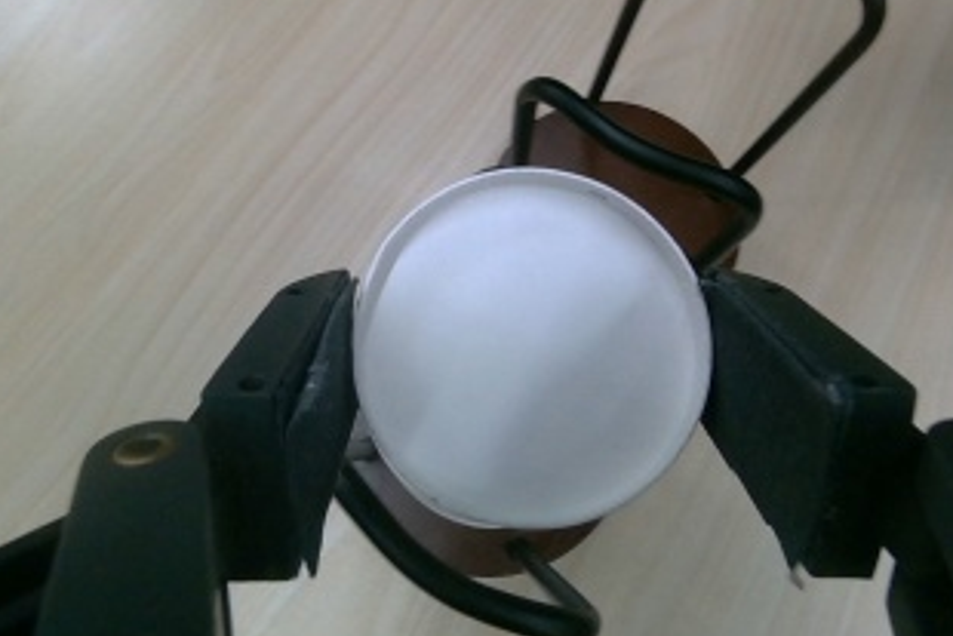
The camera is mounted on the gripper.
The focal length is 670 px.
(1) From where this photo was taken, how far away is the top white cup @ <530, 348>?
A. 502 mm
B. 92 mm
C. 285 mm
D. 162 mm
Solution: B
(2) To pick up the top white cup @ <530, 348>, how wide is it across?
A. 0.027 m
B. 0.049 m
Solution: B
